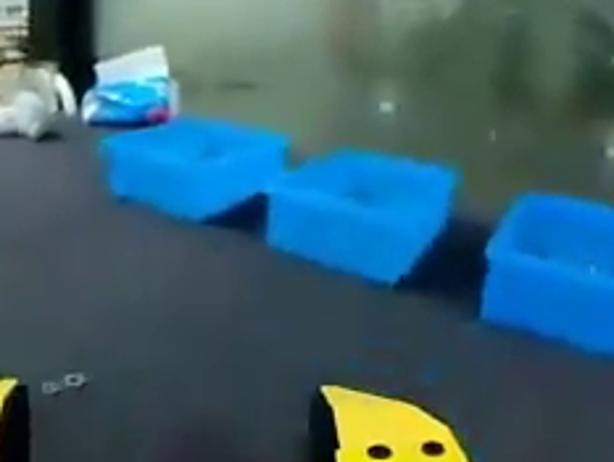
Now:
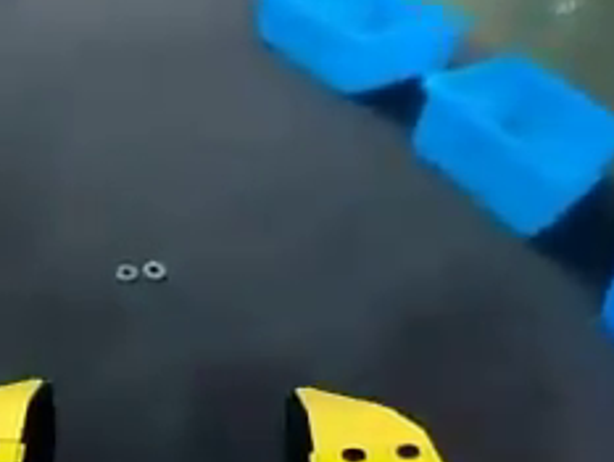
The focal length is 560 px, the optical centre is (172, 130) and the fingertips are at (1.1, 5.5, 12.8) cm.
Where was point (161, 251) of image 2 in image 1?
[78, 364]
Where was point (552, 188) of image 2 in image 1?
[405, 238]
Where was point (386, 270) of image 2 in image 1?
[276, 338]
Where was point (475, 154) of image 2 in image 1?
[327, 231]
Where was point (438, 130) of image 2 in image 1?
[288, 223]
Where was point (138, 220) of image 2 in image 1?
[51, 338]
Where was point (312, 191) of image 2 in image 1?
[192, 296]
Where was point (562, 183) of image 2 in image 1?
[413, 231]
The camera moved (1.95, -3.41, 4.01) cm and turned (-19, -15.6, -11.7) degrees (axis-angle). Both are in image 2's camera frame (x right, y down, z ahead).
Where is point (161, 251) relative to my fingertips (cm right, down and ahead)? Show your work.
Match in image 1: (78, 364)
Lens distortion: too large to triangulate
Estimated depth ≈ 25.3 cm
Right of the camera = (x − centre x) × depth / focal length = (161 − 172) × 25.3 / 560 = -0.5 cm
Down from the camera = (y − centre y) × depth / focal length = (251 − 130) × 25.3 / 560 = 5.5 cm
Offset = (right, down, depth) − fingertips = (-0.5, 5.5, 25.3) − (1.1, 5.5, 12.8) = (-1.6, 0.0, 12.5) cm
Between the fingers? no
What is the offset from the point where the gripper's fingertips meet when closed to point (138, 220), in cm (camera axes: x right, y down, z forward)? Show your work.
Match in image 1: (51, 338)
Lens distortion: too large to triangulate
Estimated depth ≈ 26.8 cm
Right of the camera = (x − centre x) × depth / focal length = (138 − 172) × 26.8 / 560 = -1.6 cm
Down from the camera = (y − centre y) × depth / focal length = (220 − 130) × 26.8 / 560 = 4.3 cm
Offset = (right, down, depth) − fingertips = (-1.6, 4.3, 26.8) − (1.1, 5.5, 12.8) = (-2.7, -1.2, 14.0) cm
Between the fingers? no
